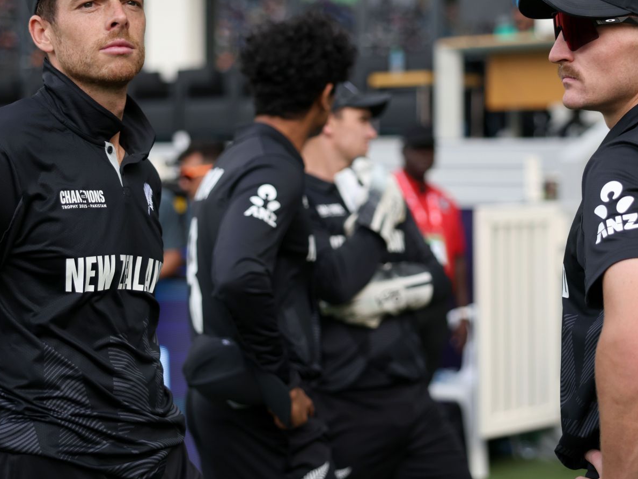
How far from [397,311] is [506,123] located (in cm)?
1083

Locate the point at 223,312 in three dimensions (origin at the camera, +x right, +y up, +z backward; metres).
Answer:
(-0.30, -0.23, -3.39)

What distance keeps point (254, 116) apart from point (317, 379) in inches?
36.2

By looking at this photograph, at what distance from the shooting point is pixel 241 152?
3.41 meters

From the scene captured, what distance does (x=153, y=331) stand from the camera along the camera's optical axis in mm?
2669

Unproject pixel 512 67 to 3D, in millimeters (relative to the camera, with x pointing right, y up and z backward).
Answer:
(2333, 2077, -12841)

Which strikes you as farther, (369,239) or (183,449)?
(369,239)

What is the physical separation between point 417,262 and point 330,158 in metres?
0.55

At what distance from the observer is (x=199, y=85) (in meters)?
14.6

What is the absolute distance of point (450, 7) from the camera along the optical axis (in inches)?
630

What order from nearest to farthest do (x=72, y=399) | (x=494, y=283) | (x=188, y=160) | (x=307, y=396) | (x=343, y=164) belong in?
1. (x=72, y=399)
2. (x=307, y=396)
3. (x=343, y=164)
4. (x=494, y=283)
5. (x=188, y=160)

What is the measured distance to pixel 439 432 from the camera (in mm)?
3864

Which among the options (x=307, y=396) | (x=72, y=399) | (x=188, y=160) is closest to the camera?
(x=72, y=399)

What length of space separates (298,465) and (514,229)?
3753 mm

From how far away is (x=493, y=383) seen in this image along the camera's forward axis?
6682 mm

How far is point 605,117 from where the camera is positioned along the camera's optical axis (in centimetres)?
226

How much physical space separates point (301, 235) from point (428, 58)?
11072 millimetres

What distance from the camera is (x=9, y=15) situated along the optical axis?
2139 centimetres

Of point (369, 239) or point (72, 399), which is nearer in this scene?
point (72, 399)

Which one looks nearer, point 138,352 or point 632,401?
point 632,401

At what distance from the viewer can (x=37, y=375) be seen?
2339 mm

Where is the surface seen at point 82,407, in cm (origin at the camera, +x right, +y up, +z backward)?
(-51, -36, -237)

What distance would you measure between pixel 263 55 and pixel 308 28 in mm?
190
